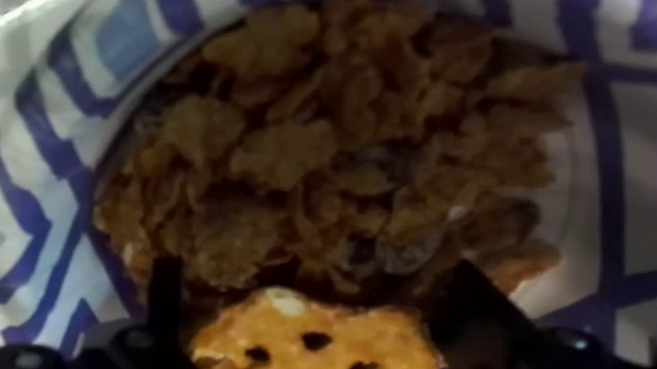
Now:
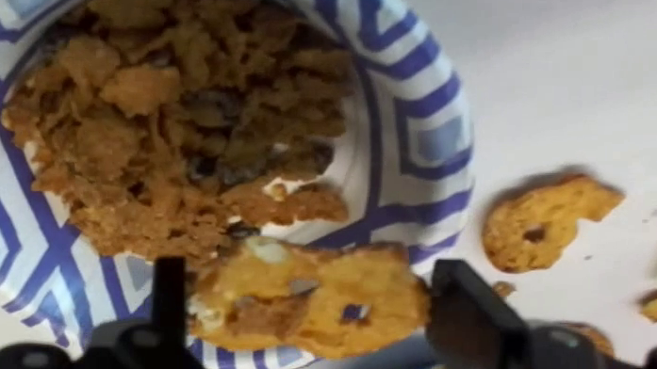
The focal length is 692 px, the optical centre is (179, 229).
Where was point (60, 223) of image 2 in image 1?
hidden
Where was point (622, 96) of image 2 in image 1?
out of view
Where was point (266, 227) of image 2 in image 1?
hidden
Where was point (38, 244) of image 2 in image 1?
out of view
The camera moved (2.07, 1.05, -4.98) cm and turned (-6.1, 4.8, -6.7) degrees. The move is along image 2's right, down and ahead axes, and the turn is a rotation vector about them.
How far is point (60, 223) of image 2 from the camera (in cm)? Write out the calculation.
Same point in image 1: hidden, so can't triangulate
Depth ~ 22.5 cm
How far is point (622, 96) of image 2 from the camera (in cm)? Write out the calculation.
Same point in image 1: out of view, so can't triangulate
Depth ~ 19.0 cm
